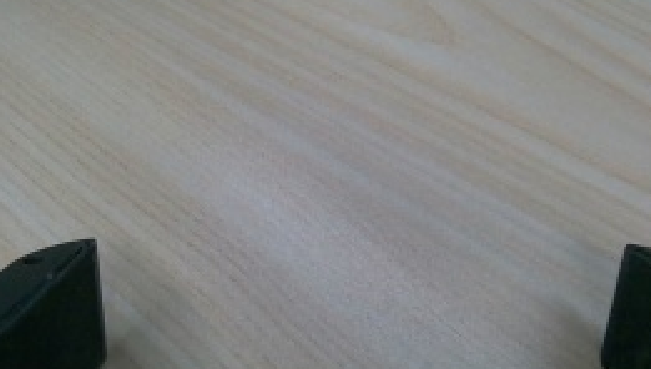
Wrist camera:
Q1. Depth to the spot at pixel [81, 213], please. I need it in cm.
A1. 11.0 centimeters

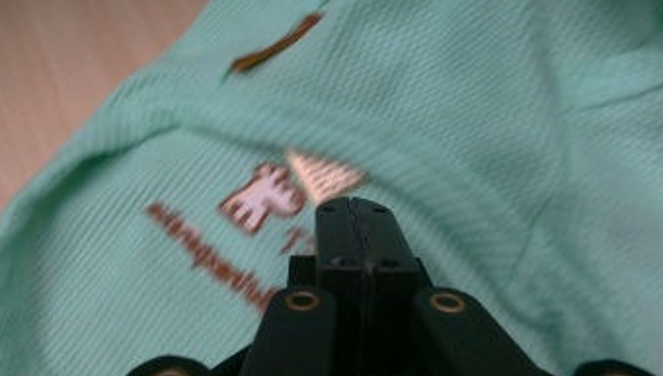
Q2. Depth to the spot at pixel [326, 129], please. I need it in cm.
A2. 11.9 centimeters

